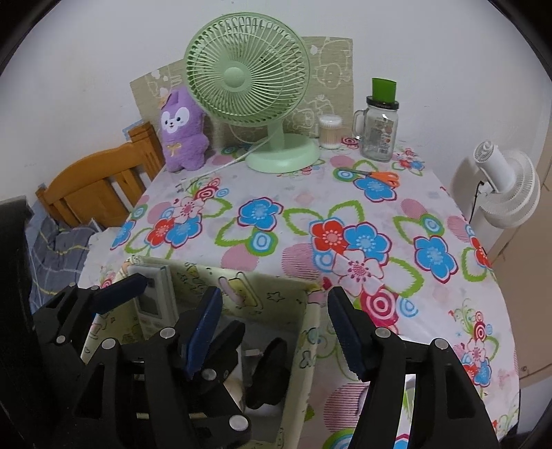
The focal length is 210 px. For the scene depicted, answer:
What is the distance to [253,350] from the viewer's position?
0.18 m

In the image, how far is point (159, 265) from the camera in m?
0.17

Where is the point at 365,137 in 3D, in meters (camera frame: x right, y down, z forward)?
(0.201, -0.216, 0.399)

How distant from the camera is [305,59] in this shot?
0.23 metres

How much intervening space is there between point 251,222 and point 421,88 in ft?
1.91

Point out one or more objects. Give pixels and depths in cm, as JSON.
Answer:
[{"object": "patterned storage box", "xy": [312, 332], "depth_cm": 12.5}]

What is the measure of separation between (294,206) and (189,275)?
22.1cm

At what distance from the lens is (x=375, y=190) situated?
352 millimetres

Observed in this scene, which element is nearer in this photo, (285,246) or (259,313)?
(259,313)

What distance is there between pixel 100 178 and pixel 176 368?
2.772 feet

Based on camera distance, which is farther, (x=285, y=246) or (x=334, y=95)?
(x=334, y=95)

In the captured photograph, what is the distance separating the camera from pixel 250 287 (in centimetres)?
16.1

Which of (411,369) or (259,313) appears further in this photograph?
(259,313)

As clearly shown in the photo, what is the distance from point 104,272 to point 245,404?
1.142 ft

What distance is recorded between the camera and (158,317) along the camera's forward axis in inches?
6.60

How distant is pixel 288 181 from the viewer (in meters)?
0.40

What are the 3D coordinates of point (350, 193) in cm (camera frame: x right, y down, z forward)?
(13.5, -7.6, 35.4)

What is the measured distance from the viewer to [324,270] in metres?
0.26
